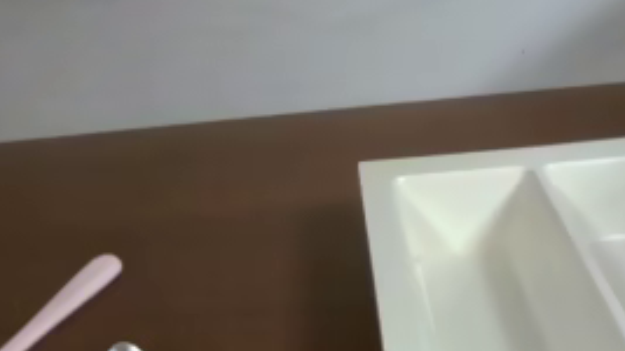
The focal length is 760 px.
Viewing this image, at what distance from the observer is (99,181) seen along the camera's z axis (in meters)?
0.55

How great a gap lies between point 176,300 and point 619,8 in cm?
39.5

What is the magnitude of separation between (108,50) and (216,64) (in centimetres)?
8.5

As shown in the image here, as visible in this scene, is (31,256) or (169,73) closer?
(31,256)

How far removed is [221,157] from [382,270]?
25.3 centimetres

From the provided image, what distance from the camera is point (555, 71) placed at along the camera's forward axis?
1.982 ft

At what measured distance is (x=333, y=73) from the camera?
607 millimetres

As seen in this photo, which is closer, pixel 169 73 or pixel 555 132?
pixel 555 132

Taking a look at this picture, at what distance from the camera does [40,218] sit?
1.675ft

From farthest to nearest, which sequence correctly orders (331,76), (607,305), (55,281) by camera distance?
1. (331,76)
2. (55,281)
3. (607,305)

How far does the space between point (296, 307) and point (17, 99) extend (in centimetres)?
34.8

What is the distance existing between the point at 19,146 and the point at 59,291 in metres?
0.24

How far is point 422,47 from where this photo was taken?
59.7cm

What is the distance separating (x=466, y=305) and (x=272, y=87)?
28.5 centimetres

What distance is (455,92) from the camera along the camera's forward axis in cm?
61.3

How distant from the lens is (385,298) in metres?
0.32

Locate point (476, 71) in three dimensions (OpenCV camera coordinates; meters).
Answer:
(0.126, -0.080, 0.606)

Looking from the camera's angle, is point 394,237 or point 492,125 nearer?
point 394,237

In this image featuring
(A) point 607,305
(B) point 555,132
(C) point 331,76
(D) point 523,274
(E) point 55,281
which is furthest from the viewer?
(C) point 331,76

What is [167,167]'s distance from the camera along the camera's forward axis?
56.0 centimetres

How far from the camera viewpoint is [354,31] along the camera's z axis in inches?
23.29

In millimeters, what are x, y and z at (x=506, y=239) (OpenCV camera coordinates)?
(105, 36, 417)

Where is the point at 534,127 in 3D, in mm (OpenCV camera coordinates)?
(158, -33, 555)
